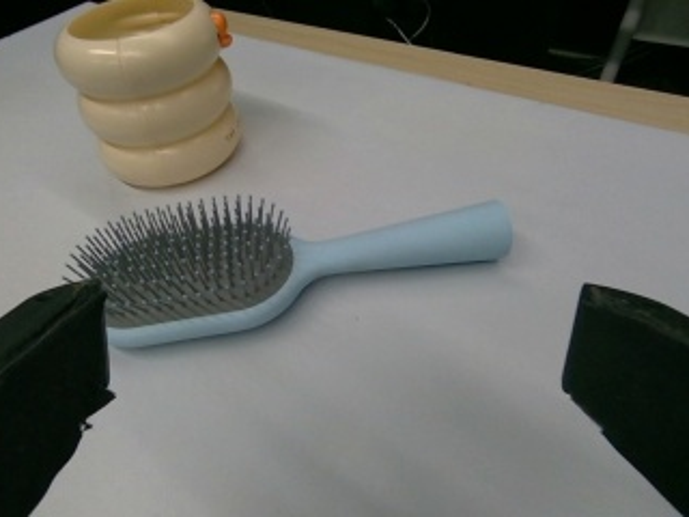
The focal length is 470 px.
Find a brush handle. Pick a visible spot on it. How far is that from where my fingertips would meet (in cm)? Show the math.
Where the fingertips would meet: pixel (325, 285), depth ≈ 11.2 cm
Brush handle: pixel (461, 235), depth ≈ 23.5 cm
Forward = object depth − fingertip depth = 23.5 − 11.2 = 12.3 cm
Right of the fingertips ≈ 7.8 cm
Down from the fingertips ≈ -1.8 cm
Straight-line distance = √(forward² + right² + down²) = √(12.3² + 7.8² + (-1.8)²) = 14.7 cm
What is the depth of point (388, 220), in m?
0.28
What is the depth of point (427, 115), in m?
0.35
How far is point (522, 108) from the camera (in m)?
0.34
